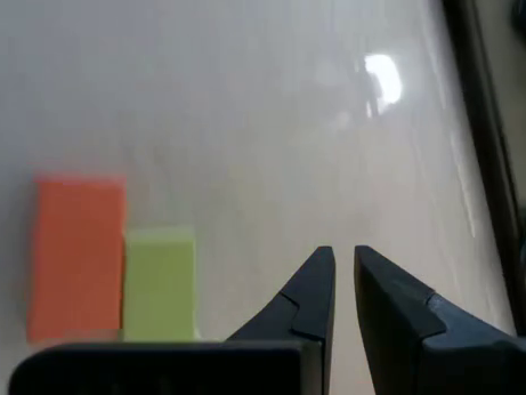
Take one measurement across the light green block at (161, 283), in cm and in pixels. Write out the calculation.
Physical size ~ 2.8 cm
Edges: (123, 283), (195, 283)
Size in the image = 195 - 123 = 72 px
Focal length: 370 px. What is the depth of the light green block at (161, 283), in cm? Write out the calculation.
Distance from the camera = focal length * physical size / size in the image = 370 * 2.8 / 72 = 14.4 cm
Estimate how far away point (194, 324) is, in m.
0.16
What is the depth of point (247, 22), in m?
0.19
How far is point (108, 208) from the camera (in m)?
0.14
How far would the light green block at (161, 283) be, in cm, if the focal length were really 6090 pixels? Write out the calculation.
Distance from the camera = focal length * physical size / size in the image = 6090 * 2.8 / 72 = 236.8 cm
